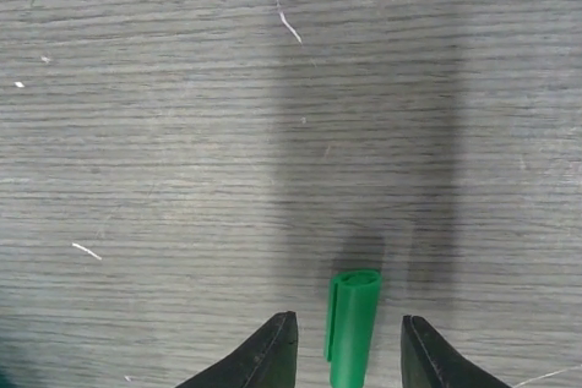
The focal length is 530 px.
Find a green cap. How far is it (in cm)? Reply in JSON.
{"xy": [353, 284], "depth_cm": 14.8}
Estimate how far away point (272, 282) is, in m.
0.161
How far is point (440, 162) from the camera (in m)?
0.136
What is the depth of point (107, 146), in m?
0.147
